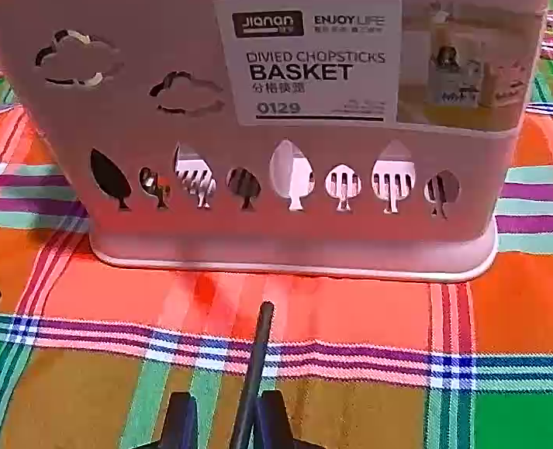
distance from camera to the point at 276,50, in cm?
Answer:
Approx. 10.0 centimeters.
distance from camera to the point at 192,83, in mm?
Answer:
Approx. 110 millimeters.
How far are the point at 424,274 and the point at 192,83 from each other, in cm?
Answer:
Approx. 8.9 centimeters.
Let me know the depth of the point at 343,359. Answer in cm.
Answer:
Approx. 12.9 centimeters.
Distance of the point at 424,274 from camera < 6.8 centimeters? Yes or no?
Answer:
No.
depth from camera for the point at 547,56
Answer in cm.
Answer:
Approx. 22.7 centimeters.
